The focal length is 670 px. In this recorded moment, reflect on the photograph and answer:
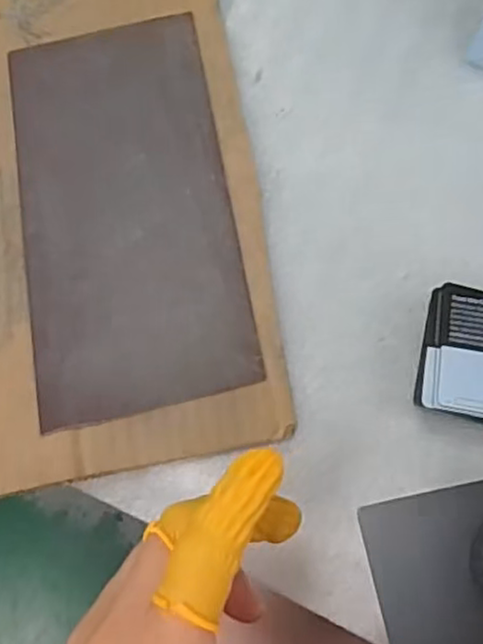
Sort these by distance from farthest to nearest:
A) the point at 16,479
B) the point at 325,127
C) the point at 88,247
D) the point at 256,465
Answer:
the point at 325,127 → the point at 88,247 → the point at 16,479 → the point at 256,465

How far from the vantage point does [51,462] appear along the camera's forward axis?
0.278m

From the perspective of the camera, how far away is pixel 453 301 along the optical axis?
29.1 cm

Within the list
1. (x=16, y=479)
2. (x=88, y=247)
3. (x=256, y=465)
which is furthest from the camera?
(x=88, y=247)

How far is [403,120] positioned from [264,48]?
0.081 m

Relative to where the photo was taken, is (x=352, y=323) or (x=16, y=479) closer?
(x=16, y=479)

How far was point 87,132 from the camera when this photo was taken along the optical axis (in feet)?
1.062

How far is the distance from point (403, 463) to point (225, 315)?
100mm

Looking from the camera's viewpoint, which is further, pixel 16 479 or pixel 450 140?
pixel 450 140

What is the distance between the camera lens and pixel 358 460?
0.944 ft

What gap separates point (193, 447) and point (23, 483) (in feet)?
0.233

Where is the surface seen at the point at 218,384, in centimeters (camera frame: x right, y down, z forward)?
(-1.0, 2.7, 29.1)

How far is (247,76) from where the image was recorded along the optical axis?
343mm

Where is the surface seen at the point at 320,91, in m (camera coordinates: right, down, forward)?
(0.041, -0.119, 0.345)

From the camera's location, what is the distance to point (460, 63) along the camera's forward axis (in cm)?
35.2

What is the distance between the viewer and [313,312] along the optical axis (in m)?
0.307

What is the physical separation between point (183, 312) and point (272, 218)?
6.4 centimetres

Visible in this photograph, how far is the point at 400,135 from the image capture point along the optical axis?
341 mm

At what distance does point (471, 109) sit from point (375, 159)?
0.194 ft

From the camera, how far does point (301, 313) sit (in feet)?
1.005

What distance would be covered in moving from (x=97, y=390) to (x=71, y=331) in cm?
2.9

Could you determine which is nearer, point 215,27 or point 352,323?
point 352,323

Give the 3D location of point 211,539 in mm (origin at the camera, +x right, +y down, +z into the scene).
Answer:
(-9, 62, 192)
